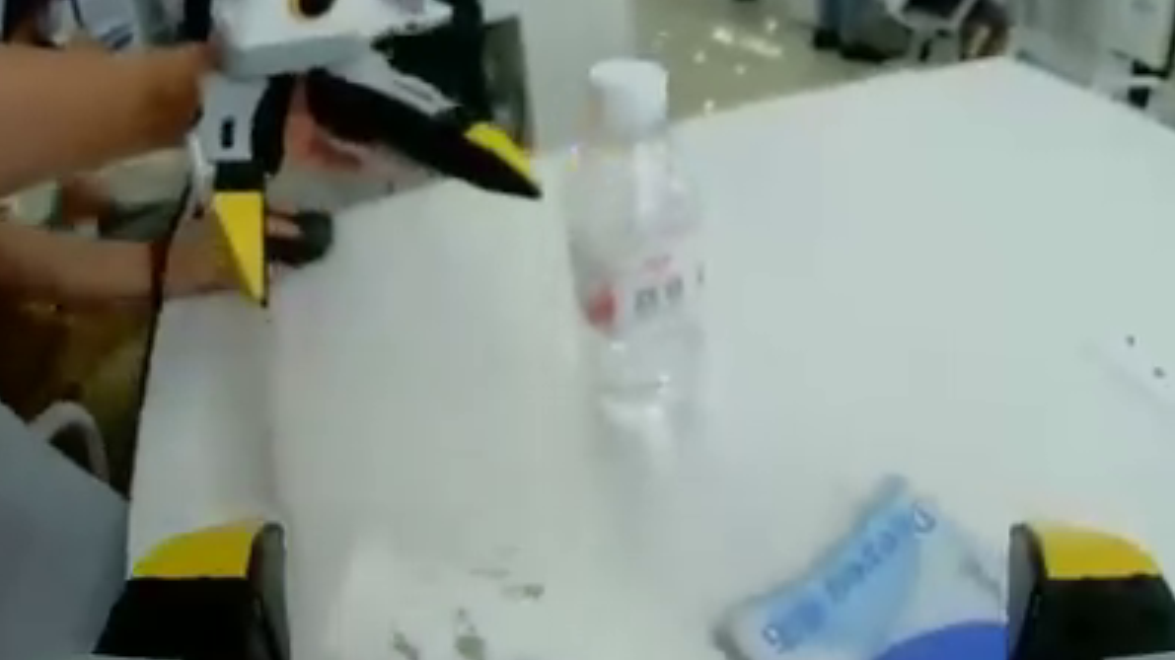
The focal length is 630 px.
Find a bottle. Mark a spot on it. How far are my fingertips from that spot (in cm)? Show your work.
Where the fingertips would meet: pixel (694, 516), depth ≈ 12.8 cm
Bottle: pixel (634, 214), depth ≈ 24.9 cm
Ahead = object depth − fingertip depth = 24.9 − 12.8 = 12.1 cm
Right of the fingertips ≈ -1.4 cm
Down from the fingertips ≈ -7.4 cm
Distance = √(ahead² + right² + down²) = √(12.1² + (-1.4)² + (-7.4)²) = 14.3 cm
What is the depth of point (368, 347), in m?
0.372
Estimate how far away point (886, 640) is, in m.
0.199
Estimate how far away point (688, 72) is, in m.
3.242
